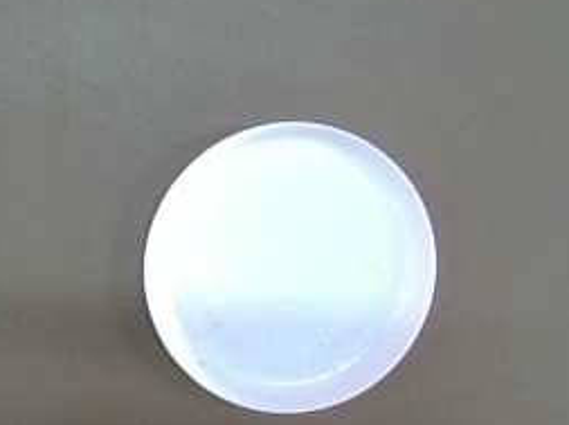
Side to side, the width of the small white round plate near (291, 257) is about 7.3 in.
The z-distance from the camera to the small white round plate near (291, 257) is 22.1 in.
